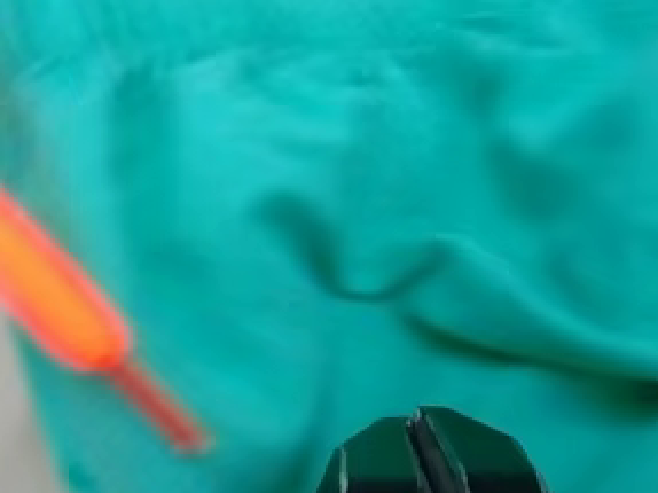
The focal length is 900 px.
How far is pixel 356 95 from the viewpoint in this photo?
0.408ft

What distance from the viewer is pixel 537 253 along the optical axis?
0.11 metres

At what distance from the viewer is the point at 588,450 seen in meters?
0.09

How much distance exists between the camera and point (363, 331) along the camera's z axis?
0.11m

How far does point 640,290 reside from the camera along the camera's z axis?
9.9cm

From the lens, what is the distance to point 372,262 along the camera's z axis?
112mm

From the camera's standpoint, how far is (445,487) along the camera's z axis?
0.07m
